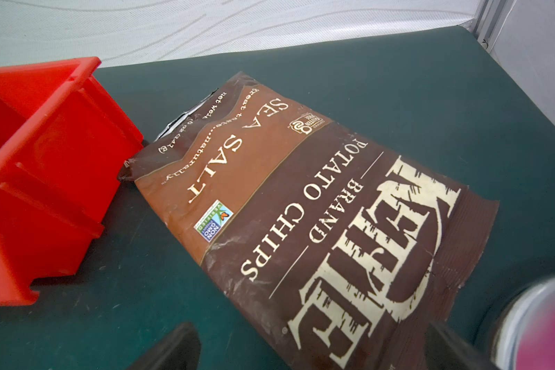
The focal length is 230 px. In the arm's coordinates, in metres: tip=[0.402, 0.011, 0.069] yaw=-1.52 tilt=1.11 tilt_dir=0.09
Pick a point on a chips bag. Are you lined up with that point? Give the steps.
Chips bag: pixel (311, 327)
Spot straight below the gripper: (315, 351)
Offset right in the image ≈ -0.003 m
Offset up in the image ≈ 0.011 m
Image right, in the arm's axes = (cos(yaw), sin(yaw)) = (cos(-1.52), sin(-1.52)) = (0.051, -0.999)
Image up, in the arm's axes = (-sin(yaw), cos(yaw)) = (0.999, 0.051)
Move = offset right × image right + offset up × image up = -0.003 × (0.051, -0.999) + 0.011 × (0.999, 0.051) = (0.011, 0.004) m
New position = tip + move = (0.402, 0.011) + (0.011, 0.004) = (0.413, 0.015) m
Distance to move = √(0.011² + 0.004²) = 0.012 m
Lined up (within 0.02 m)? 0.012 < 0.02, so yes
